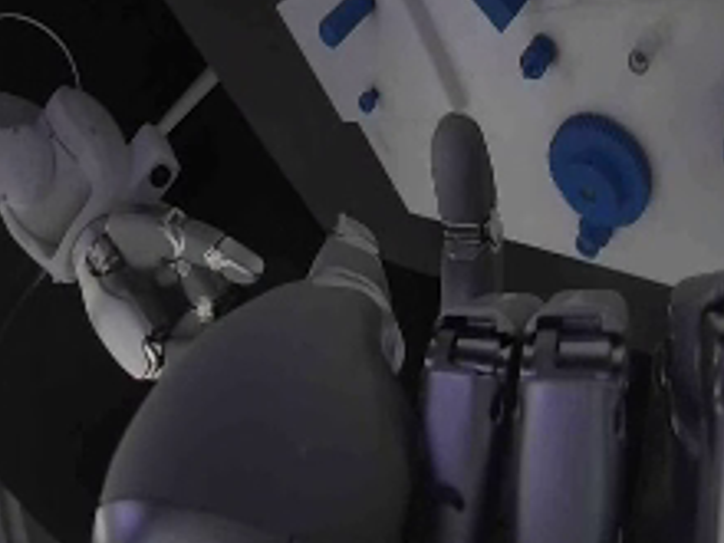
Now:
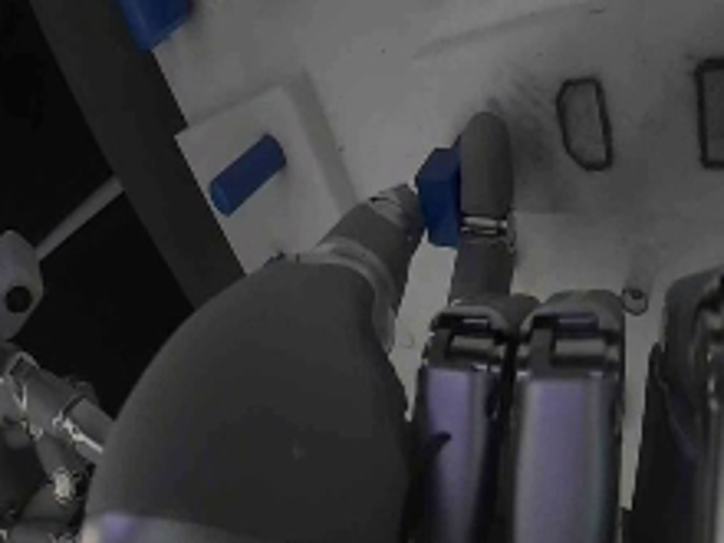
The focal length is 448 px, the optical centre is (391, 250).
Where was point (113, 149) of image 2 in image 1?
[205, 44]
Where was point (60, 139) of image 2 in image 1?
[143, 54]
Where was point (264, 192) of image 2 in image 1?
[360, 29]
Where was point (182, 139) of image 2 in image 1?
[283, 7]
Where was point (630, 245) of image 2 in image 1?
[637, 26]
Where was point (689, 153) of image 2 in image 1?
out of view
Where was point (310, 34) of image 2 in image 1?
out of view
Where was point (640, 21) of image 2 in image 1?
out of view
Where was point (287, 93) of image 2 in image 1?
out of view
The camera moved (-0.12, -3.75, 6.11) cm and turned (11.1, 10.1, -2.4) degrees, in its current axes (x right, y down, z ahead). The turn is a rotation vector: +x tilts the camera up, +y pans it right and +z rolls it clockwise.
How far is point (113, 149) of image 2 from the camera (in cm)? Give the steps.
Match in image 1: (205, 44)
Lens distortion: too large to triangulate
Depth ≈ 47.6 cm
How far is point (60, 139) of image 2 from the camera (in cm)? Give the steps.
Match in image 1: (143, 54)
Lens distortion: too large to triangulate
Depth ≈ 110.5 cm
